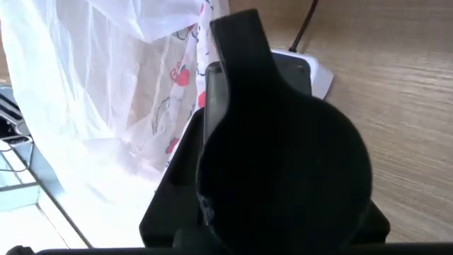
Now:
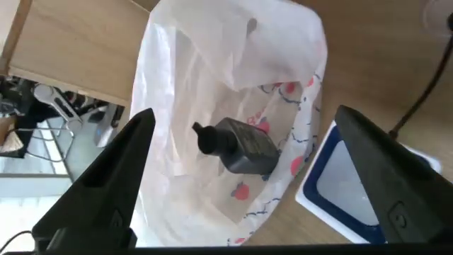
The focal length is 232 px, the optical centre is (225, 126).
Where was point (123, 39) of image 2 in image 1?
hidden
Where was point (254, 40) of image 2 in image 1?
out of view
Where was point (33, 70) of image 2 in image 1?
out of view
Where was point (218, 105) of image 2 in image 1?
[142, 65]
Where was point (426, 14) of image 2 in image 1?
out of view
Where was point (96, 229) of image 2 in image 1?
on the gripper
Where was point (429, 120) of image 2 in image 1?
[322, 30]
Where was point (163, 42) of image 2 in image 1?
out of view
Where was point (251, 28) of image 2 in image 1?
out of view
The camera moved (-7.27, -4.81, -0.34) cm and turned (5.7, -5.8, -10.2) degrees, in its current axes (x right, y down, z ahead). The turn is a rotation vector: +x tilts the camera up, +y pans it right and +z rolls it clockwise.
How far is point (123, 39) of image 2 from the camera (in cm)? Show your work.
Same point in image 1: hidden, so can't triangulate
Depth ~ 58.5 cm
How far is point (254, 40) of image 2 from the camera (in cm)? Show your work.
Same point in image 1: out of view, so can't triangulate
Depth ~ 29.8 cm
